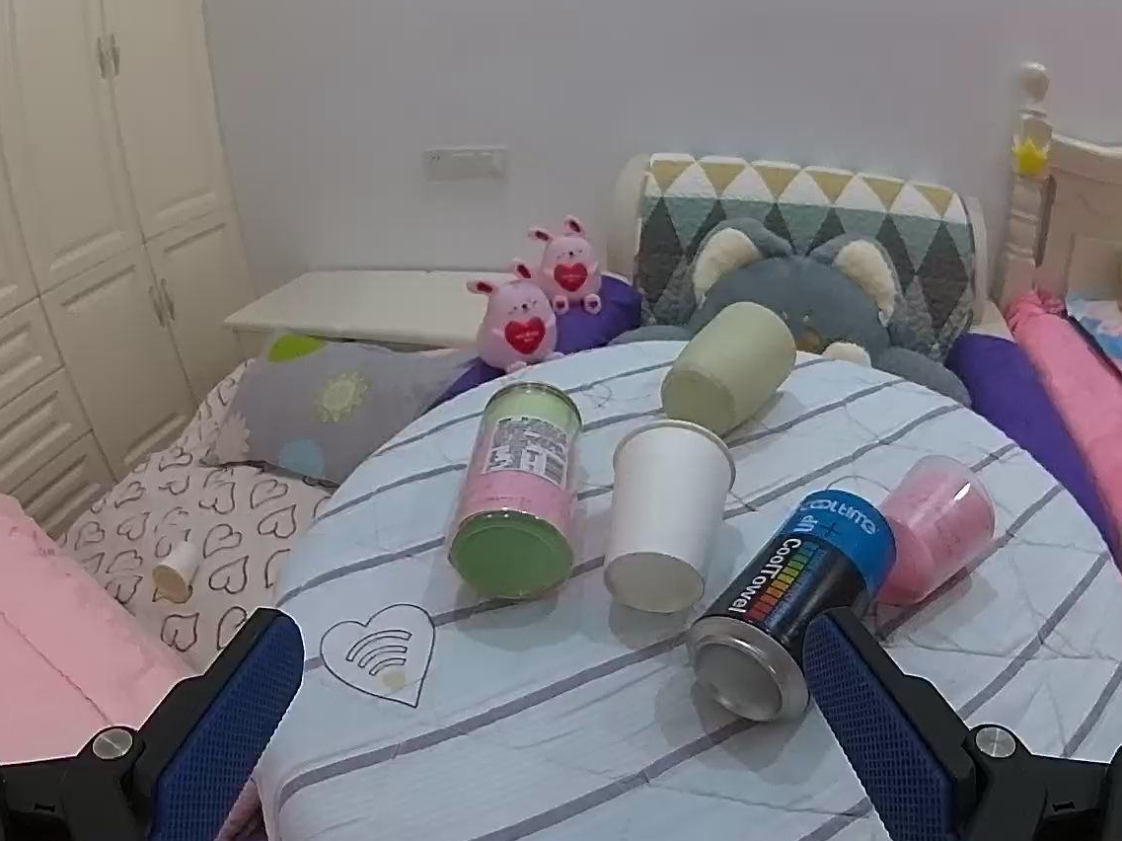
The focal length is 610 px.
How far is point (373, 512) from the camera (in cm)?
39.2
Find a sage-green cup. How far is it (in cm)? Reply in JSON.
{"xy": [727, 369], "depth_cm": 41.7}
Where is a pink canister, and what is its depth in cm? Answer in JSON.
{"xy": [933, 525], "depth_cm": 26.8}
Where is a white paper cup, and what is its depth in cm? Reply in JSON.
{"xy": [666, 525], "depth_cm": 29.4}
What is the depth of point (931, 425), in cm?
42.6
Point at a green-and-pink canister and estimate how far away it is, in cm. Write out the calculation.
Pixel: (517, 496)
Opposite edges: (461, 488), (575, 493)
Size in pixels = sqrt((575 - 461)^2 + (493 - 488)^2) = 114 px
Real size ≈ 6.1 cm
Distance = focal length * real size / size in pixels = 610 * 6.1 / 114 = 32.6 cm
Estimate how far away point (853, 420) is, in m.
0.443
